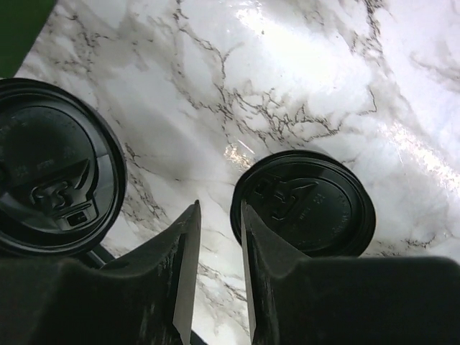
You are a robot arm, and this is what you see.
- Measure the gap from the fingertips to the black lid at pixel (305, 195).
- About 6.9 centimetres.
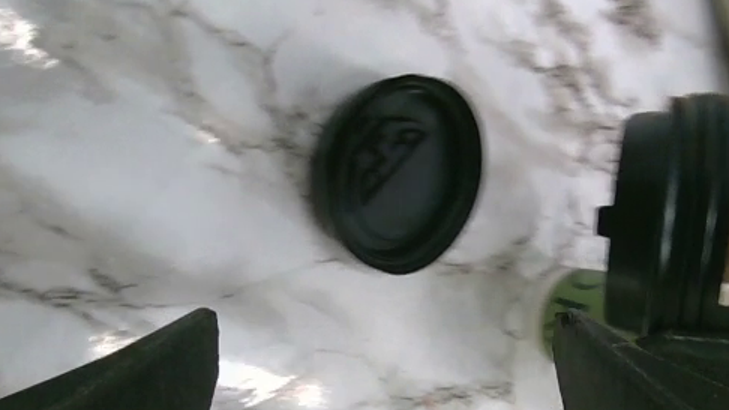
- Measure the gap from the fingertips to the black lid at pixel (398, 161).
- About 14.3 centimetres.
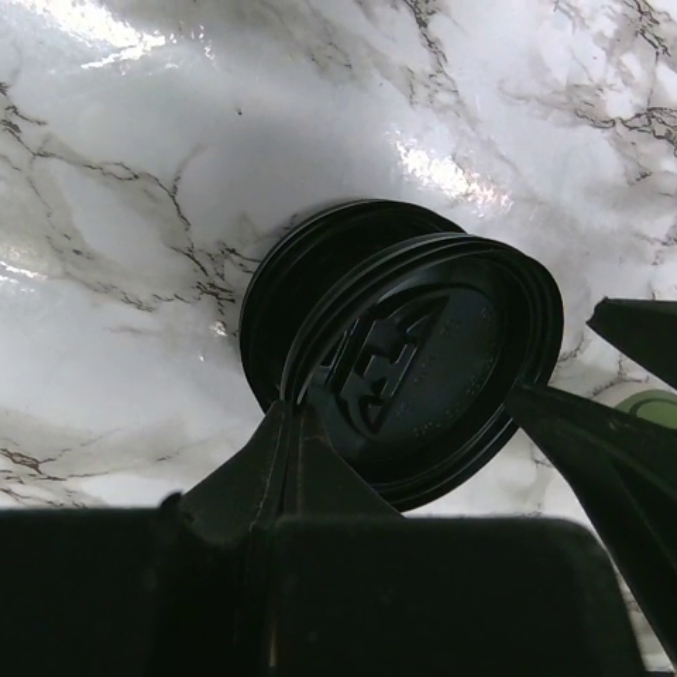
- Measure the gap from the fingertips to the black lid at pixel (404, 327).
- About 4.2 centimetres.
